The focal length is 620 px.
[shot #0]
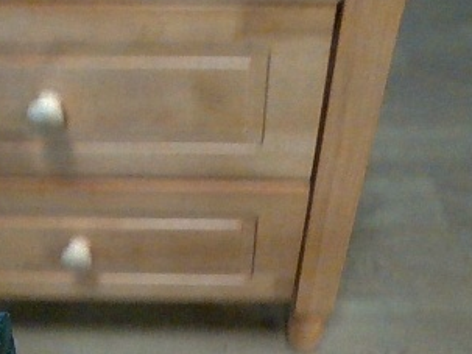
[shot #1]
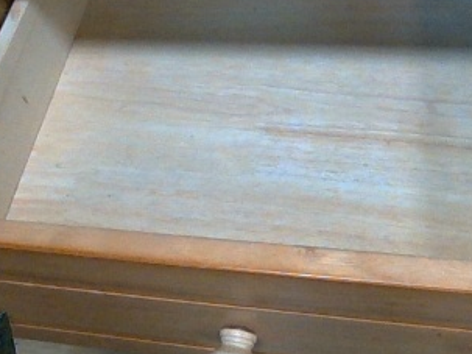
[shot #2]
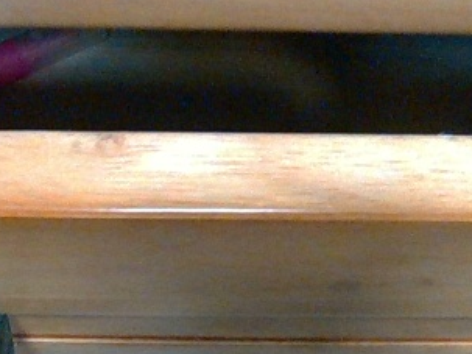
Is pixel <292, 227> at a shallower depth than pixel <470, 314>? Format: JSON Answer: {"value": true}
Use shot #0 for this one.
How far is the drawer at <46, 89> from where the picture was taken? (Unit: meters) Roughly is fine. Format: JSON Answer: {"value_m": 0.41}
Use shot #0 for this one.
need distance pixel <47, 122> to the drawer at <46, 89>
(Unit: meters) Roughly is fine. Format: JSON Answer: {"value_m": 0.02}
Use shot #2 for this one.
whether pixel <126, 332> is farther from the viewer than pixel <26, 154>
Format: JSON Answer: {"value": true}
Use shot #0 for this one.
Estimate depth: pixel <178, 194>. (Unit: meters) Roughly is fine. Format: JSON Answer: {"value_m": 0.48}
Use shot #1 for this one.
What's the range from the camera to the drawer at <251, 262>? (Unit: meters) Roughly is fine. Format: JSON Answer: {"value_m": 0.24}
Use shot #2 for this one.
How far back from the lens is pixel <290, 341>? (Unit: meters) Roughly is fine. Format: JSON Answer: {"value_m": 0.10}
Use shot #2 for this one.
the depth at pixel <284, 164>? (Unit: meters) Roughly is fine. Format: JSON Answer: {"value_m": 0.07}
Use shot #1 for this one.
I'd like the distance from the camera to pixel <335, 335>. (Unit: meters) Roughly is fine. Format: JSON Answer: {"value_m": 0.28}
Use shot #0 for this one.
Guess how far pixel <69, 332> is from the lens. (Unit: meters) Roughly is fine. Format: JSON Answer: {"value_m": 0.66}
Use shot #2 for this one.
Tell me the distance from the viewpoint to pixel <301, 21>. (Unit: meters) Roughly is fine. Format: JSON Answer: {"value_m": 0.09}
